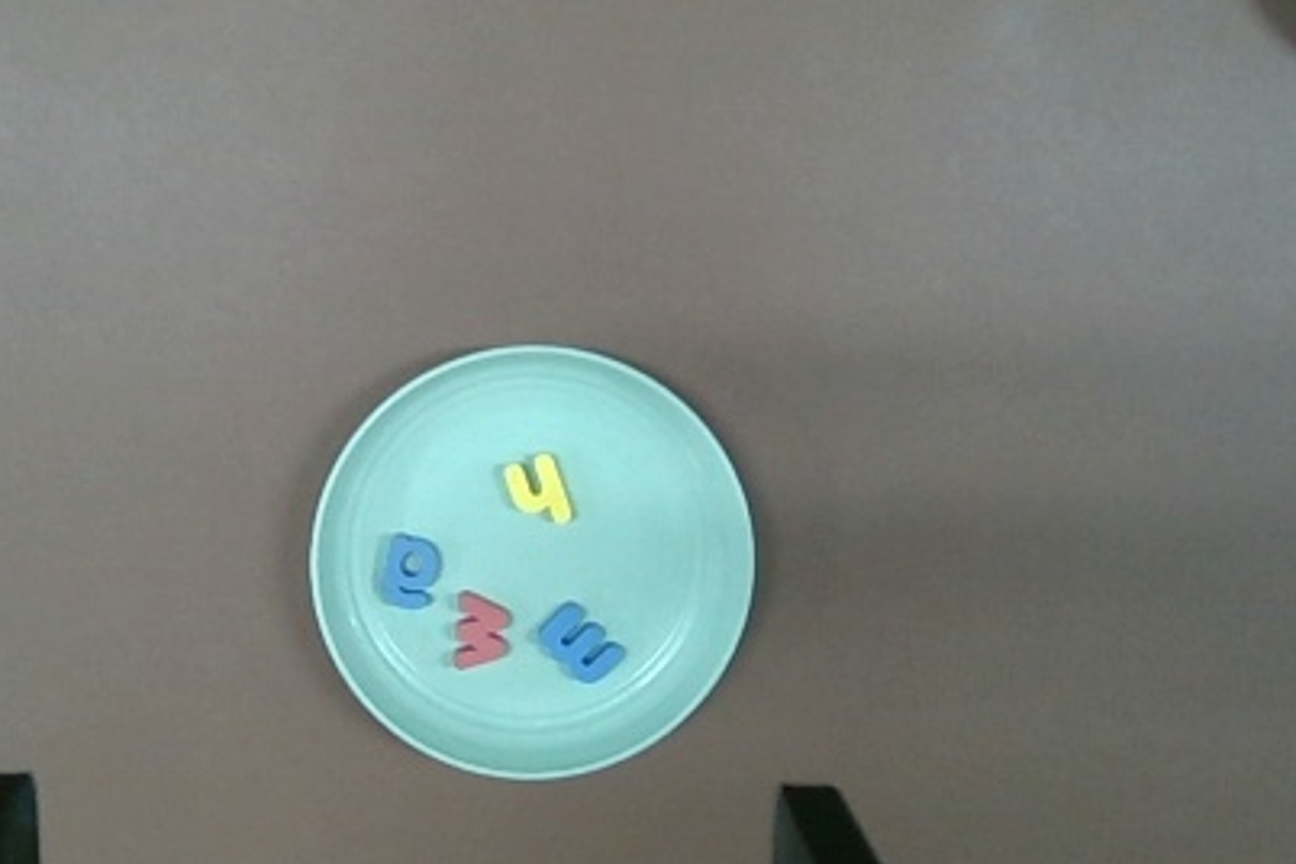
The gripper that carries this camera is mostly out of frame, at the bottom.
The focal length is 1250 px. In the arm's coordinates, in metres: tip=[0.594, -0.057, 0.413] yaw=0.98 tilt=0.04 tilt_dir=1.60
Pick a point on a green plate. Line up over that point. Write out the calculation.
Green plate: pixel (623, 588)
Where the gripper would land: (440, 450)
Offset right in the image ≈ 0.084 m
Offset up in the image ≈ -0.068 m
Image right, in the arm's axes = (cos(yaw), sin(yaw)) = (cos(0.98), sin(0.98)) = (0.557, 0.830)
Image up, in the arm's axes = (-sin(yaw), cos(yaw)) = (-0.830, 0.557)
Move = offset right · image right + offset up · image up = 0.084 · (0.557, 0.830) + (-0.068) · (-0.830, 0.557) = (0.103, 0.032) m
Goal = tip + move = (0.594, -0.057) + (0.103, 0.032) = (0.697, -0.025) m
Length of the move = √(0.103² + 0.032²) = 0.108 m
Lined up before the move (within 0.02 m)? 0.108 ≥ 0.02, so no
